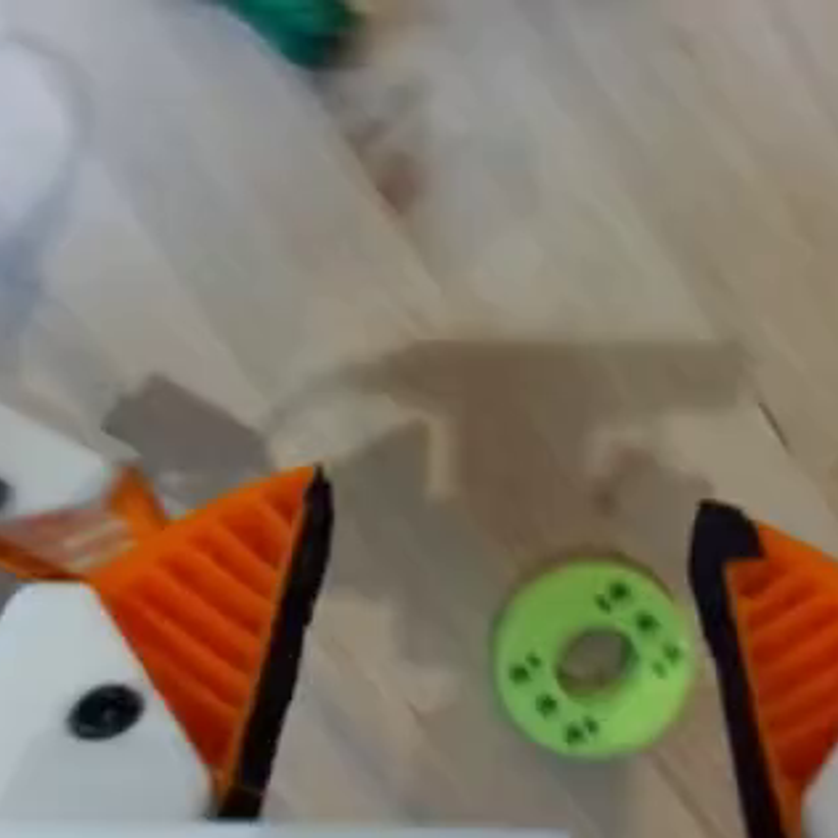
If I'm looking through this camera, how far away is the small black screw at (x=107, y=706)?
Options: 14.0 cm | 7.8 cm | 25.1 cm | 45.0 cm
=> 14.0 cm
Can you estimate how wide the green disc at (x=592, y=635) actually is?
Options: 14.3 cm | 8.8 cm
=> 8.8 cm
